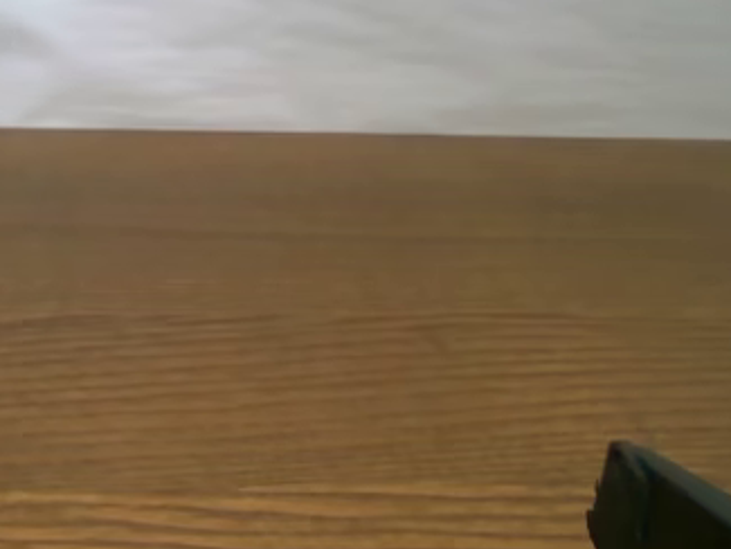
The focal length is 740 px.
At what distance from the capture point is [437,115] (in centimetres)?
65.2

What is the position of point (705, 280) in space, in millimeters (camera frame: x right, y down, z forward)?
(211, 3, 506)

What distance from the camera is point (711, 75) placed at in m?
0.685

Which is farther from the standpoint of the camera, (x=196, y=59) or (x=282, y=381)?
(x=196, y=59)

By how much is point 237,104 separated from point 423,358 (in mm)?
312

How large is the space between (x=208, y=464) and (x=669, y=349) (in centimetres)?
26.6

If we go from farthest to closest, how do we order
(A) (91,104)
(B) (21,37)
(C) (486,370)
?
(A) (91,104) > (B) (21,37) > (C) (486,370)

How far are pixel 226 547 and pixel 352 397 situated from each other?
0.106 m

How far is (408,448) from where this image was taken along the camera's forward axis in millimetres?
342

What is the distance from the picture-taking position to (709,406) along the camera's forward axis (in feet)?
1.314

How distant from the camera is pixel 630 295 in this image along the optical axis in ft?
1.571

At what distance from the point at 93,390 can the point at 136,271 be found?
0.348 feet

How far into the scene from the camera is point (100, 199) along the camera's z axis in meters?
0.494

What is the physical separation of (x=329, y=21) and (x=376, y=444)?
0.373 m

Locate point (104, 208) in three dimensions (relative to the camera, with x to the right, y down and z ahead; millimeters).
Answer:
(-179, -45, 483)

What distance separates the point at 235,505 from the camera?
29.8cm

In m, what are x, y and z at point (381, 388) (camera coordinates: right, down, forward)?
(0.006, 0.057, 0.374)

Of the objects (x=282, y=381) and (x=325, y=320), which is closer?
(x=282, y=381)

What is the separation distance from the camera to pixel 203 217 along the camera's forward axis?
19.36 inches

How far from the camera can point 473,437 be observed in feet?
1.163

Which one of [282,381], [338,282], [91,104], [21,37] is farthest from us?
[91,104]

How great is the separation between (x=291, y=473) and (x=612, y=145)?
484mm

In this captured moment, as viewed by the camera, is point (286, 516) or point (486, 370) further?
point (486, 370)
